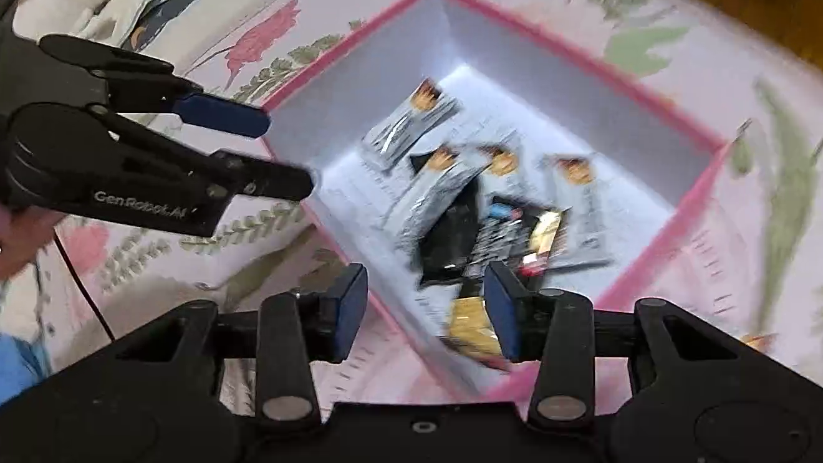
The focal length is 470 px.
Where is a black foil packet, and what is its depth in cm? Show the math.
Position in the image: (445, 248)
Opposite edges: (432, 285), (465, 186)
Size in pixels = √((465 − 432)² + (285 − 186)²) = 104 px
Real size ≈ 8.2 cm
Distance from the camera = focal length × real size ÷ size in pixels = 470 × 8.2 ÷ 104 = 37.1 cm
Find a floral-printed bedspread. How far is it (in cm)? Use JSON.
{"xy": [808, 239], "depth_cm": 26.9}
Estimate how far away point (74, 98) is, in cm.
12.5
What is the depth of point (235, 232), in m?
0.443
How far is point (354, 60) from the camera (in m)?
0.387
